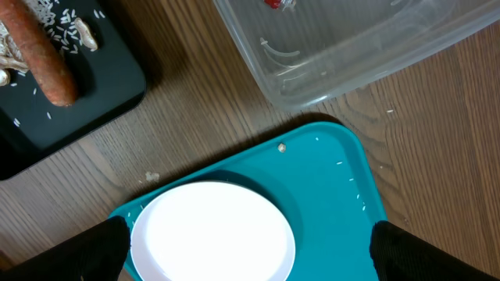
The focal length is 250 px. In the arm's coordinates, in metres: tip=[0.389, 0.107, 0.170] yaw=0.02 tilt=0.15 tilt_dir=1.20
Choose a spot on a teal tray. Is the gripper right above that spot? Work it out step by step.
Teal tray: pixel (313, 179)
Where the gripper would land: (241, 120)
Offset right in the picture ≈ 0.080 m
Offset up in the picture ≈ -0.067 m
Picture right, in the arm's axes = (cos(yaw), sin(yaw)) = (cos(0.02), sin(0.02)) = (1.000, 0.020)
Picture up, in the arm's axes = (-sin(yaw), cos(yaw)) = (-0.020, 1.000)
Move = offset right × picture right + offset up × picture up = 0.080 × (1.000, 0.020) + (-0.067) × (-0.020, 1.000) = (0.081, -0.065) m
Target = tip + move = (0.389, 0.107) + (0.081, -0.065) = (0.470, 0.042) m
Distance to move = √(0.081² + (-0.065)²) = 0.104 m
Lined up (within 0.02 m)? 0.104 ≥ 0.02, so no
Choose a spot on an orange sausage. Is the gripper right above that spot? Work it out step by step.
Orange sausage: pixel (51, 72)
Where the gripper would land: (241, 120)
Offset right in the picture ≈ -0.164 m
Offset up in the picture ≈ 0.048 m
Picture right, in the arm's axes = (cos(yaw), sin(yaw)) = (cos(0.02), sin(0.02)) = (1.000, 0.020)
Picture up, in the arm's axes = (-sin(yaw), cos(yaw)) = (-0.020, 1.000)
Move = offset right × picture right + offset up × picture up = -0.164 × (1.000, 0.020) + 0.048 × (-0.020, 1.000) = (-0.165, 0.045) m
Target = tip + move = (0.389, 0.107) + (-0.165, 0.045) = (0.224, 0.152) m
Distance to move = √((-0.165)² + 0.045²) = 0.171 m
Lined up (within 0.02 m)? 0.171 ≥ 0.02, so no
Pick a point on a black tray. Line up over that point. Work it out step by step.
Black tray: pixel (106, 70)
Where the gripper would land: (241, 120)
Offset right in the picture ≈ -0.128 m
Offset up in the picture ≈ 0.050 m
Picture right, in the arm's axes = (cos(yaw), sin(yaw)) = (cos(0.02), sin(0.02)) = (1.000, 0.020)
Picture up, in the arm's axes = (-sin(yaw), cos(yaw)) = (-0.020, 1.000)
Move = offset right × picture right + offset up × picture up = -0.128 × (1.000, 0.020) + 0.050 × (-0.020, 1.000) = (-0.129, 0.047) m
Target = tip + move = (0.389, 0.107) + (-0.129, 0.047) = (0.260, 0.154) m
Distance to move = √((-0.129)² + 0.047²) = 0.137 m
Lined up already (within 0.02 m)? 0.137 ≥ 0.02, so no
